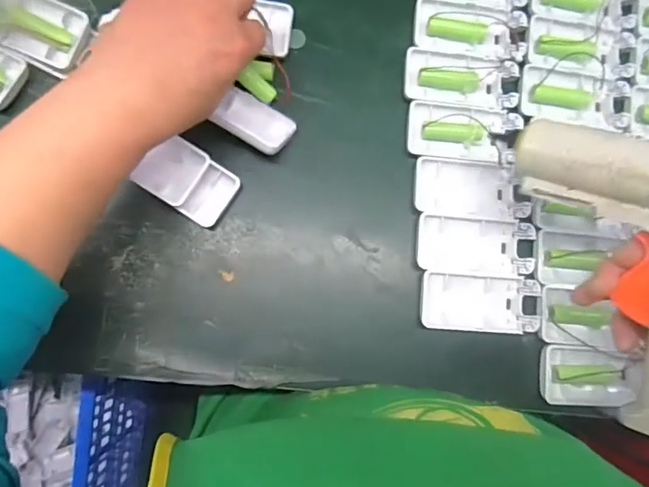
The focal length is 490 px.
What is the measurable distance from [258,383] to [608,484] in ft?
0.77

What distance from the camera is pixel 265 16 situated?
1.294 ft

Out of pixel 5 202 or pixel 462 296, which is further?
pixel 462 296

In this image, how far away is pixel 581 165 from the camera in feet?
0.94

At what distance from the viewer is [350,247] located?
15.39 inches

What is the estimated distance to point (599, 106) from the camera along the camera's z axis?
42.1cm

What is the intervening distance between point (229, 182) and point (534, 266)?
0.25 m

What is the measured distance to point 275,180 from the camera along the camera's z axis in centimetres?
39.4

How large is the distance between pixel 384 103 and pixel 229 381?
9.90 inches

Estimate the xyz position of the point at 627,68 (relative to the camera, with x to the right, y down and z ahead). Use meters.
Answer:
(0.259, -0.150, 0.414)

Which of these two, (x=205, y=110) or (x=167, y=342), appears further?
(x=167, y=342)

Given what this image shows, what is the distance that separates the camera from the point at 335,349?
14.98 inches

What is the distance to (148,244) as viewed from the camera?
37.9 centimetres

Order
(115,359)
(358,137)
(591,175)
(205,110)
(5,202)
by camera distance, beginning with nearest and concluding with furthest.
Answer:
(5,202)
(591,175)
(205,110)
(115,359)
(358,137)

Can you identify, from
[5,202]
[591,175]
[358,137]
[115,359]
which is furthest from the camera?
[358,137]

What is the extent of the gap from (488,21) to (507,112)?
0.08 meters

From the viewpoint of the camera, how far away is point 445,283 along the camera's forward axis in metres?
0.39

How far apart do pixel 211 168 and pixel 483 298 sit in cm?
23.8

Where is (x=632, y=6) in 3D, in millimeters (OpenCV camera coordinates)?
(272, -209, 425)

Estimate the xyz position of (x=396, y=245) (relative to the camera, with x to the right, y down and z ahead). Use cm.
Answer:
(5.8, 0.1, 39.4)

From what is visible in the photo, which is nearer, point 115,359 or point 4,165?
point 4,165

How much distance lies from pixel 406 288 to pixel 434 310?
1.11 inches

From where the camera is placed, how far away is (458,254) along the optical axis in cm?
39.3
